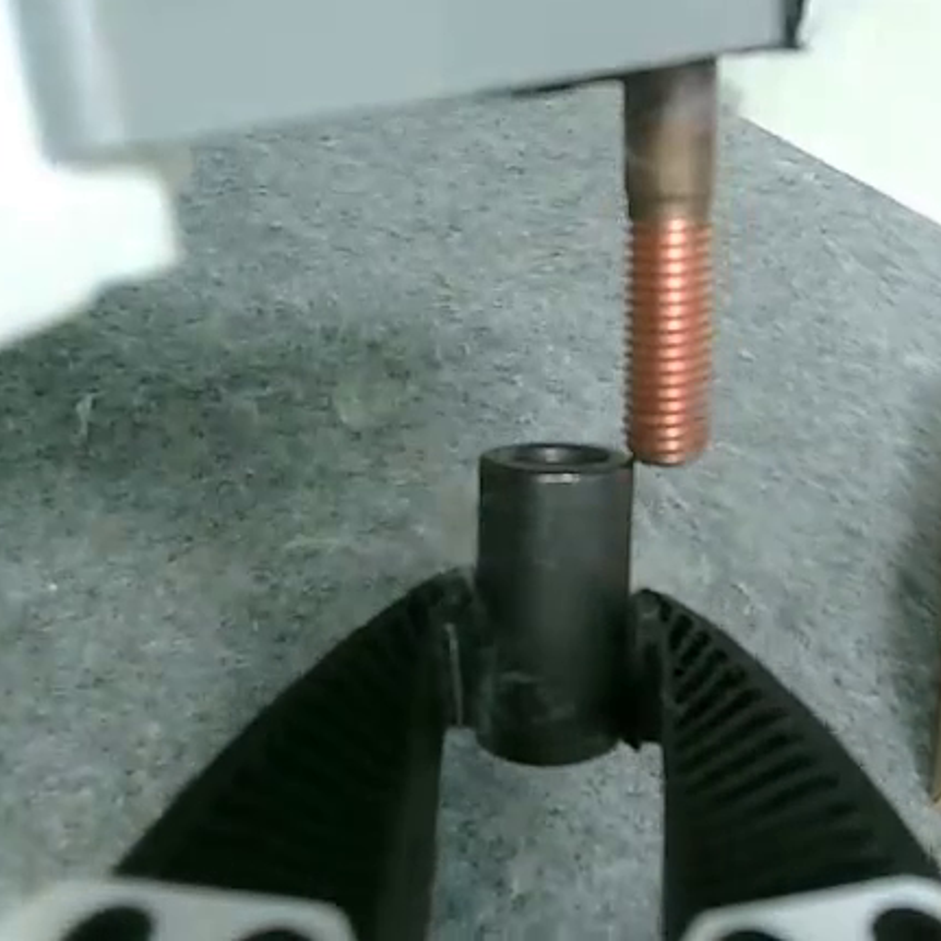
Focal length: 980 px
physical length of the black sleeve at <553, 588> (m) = 0.037
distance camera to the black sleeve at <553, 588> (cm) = 11.1
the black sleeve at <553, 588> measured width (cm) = 1.8
